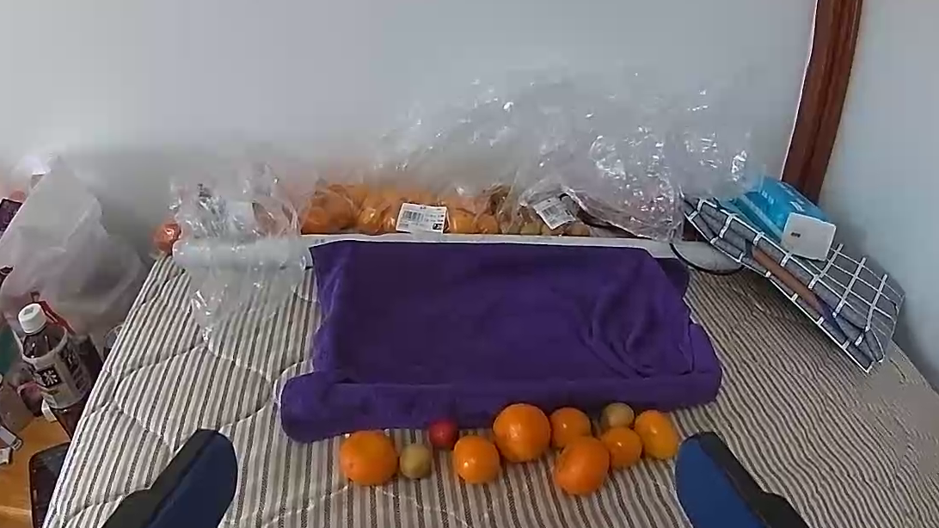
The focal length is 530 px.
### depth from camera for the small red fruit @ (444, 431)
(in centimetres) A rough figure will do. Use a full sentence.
The distance from the camera to the small red fruit @ (444, 431) is 37 cm.

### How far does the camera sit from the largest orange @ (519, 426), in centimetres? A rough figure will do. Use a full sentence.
In this image, the depth of the largest orange @ (519, 426) is roughly 36 cm.

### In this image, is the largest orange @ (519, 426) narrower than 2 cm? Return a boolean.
false

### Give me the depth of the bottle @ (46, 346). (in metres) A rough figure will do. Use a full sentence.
The bottle @ (46, 346) appears at a camera distance of 0.42 m.

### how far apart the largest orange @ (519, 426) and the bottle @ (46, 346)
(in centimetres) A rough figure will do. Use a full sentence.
The real-world distance between the largest orange @ (519, 426) and the bottle @ (46, 346) is approximately 47 cm.

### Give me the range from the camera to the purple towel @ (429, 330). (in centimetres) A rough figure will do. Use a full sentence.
Measured from the camera, the purple towel @ (429, 330) is 48 cm away.

